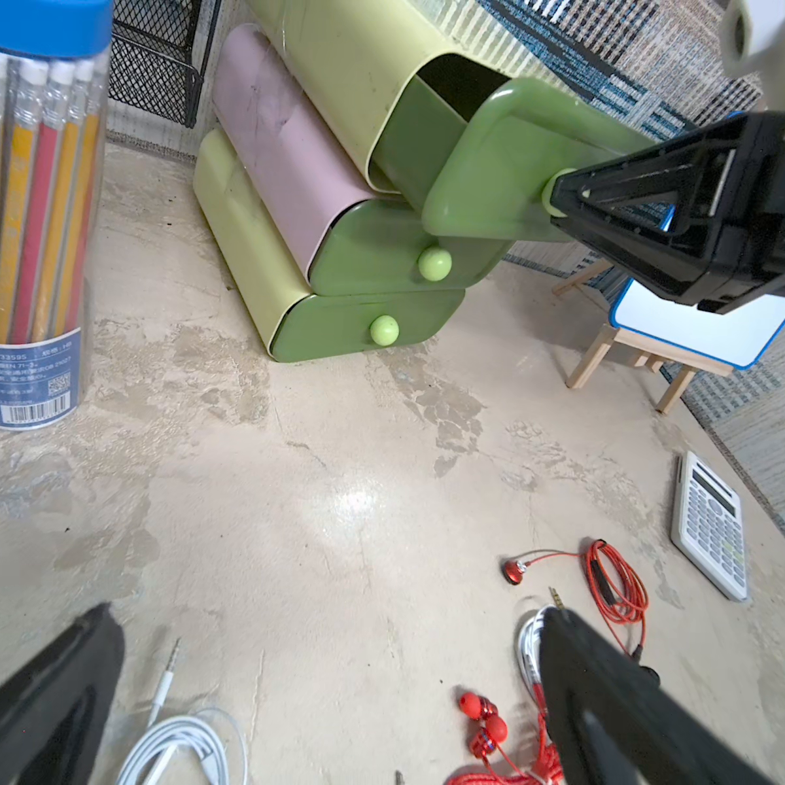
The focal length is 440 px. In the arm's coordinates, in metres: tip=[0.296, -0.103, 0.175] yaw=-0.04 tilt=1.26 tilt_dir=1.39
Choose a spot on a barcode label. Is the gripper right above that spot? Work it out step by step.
Barcode label: at (17, 415)
Where the gripper would land: (194, 733)
Offset right in the picture ~ -0.123 m
Offset up in the picture ~ 0.121 m
Picture right, in the arm's axes = (cos(yaw), sin(yaw)) = (cos(-0.04), sin(-0.04)) = (0.999, -0.040)
Picture up, in the arm's axes = (-sin(yaw), cos(yaw)) = (0.040, 0.999)
Move = offset right * picture right + offset up * picture up = -0.123 * (0.999, -0.040) + 0.121 * (0.040, 0.999) = (-0.118, 0.126) m
Target = tip + move = (0.296, -0.103) + (-0.118, 0.126) = (0.178, 0.023) m
Distance to move = sqrt((-0.118)**2 + 0.126**2) = 0.173 m
Lined up (within 0.02 m)? 0.173 >= 0.02, so no
